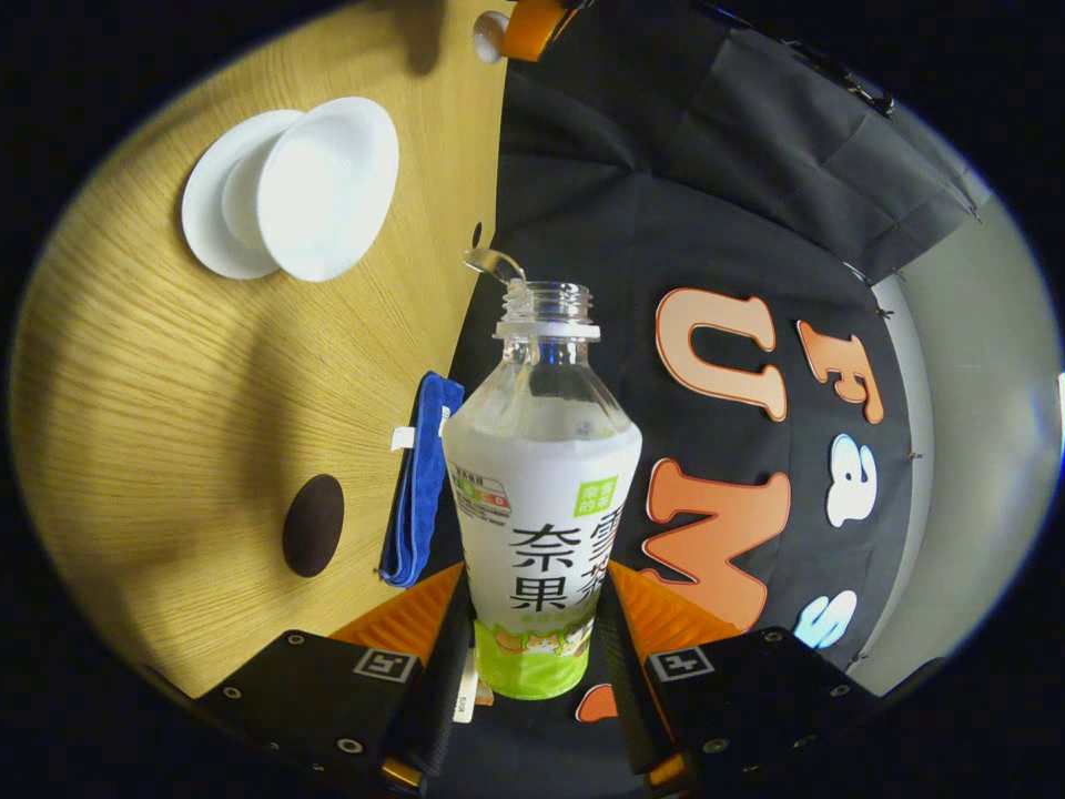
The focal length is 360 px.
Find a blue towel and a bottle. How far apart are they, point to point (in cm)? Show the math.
Blue towel: at (442, 392), depth ~ 60.8 cm
Bottle: at (540, 434), depth ~ 7.8 cm
Offset across the image ~ 16.2 cm
Depth offset = 60.8 - 7.8 = 53.0 cm
Distance = sqrt(offset across the image**2 + depth offset**2) = sqrt(16.2**2 + 53.0**2) = 55.4 cm
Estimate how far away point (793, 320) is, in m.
0.660
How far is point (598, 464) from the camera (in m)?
0.078
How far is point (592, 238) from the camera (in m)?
0.719
